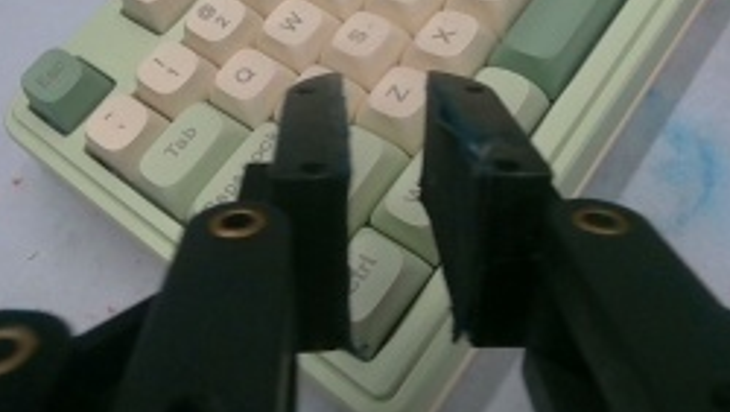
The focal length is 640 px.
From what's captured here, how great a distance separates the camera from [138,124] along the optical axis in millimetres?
154

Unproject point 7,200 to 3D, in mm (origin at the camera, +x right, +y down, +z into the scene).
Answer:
(-116, -2, 202)

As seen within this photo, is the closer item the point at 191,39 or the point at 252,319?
the point at 252,319

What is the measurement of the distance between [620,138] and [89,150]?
0.136m

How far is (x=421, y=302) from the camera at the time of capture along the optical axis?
5.09 inches

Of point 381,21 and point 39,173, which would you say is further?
point 39,173

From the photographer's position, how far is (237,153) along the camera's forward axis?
0.147 meters

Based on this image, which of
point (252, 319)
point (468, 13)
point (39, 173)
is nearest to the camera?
point (252, 319)

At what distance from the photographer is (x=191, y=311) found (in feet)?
0.211

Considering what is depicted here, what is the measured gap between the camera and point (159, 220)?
0.150m

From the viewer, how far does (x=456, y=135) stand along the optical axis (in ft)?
0.300

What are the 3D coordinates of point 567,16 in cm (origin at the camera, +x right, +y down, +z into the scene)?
(4.6, -4.4, 14.4)

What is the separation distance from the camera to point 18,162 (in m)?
0.208

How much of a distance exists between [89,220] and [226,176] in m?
0.068

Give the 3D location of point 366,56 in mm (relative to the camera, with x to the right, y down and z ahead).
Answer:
(0, -36, 151)

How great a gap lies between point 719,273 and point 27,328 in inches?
5.27

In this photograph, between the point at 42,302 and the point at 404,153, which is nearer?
the point at 404,153

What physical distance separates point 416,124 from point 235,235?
0.243 ft

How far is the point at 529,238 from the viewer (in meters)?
0.084

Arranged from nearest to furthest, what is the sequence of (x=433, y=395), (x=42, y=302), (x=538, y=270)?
(x=538, y=270) < (x=433, y=395) < (x=42, y=302)

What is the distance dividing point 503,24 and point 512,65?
13 millimetres

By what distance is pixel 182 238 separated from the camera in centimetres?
7.5

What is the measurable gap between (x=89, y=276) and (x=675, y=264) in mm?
158
